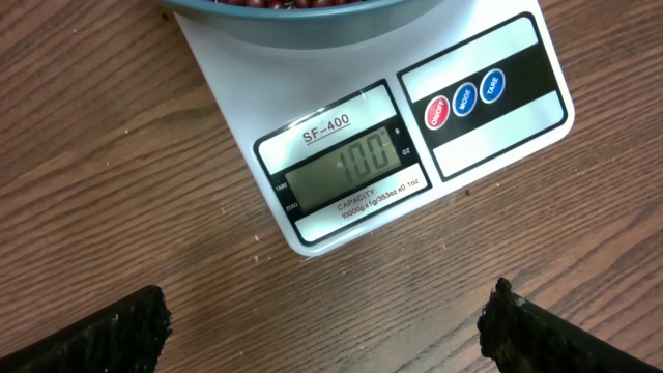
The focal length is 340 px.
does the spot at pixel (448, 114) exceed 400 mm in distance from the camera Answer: No.
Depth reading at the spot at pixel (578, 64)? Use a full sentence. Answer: In this image, the depth of the spot at pixel (578, 64) is roughly 175 mm.
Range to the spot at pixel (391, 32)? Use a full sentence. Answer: The estimated depth of the spot at pixel (391, 32) from the camera is 152 mm.
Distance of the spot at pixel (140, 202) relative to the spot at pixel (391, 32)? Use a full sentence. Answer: The spot at pixel (391, 32) and the spot at pixel (140, 202) sit about 151 mm from each other.
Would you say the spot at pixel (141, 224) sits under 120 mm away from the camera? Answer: No.
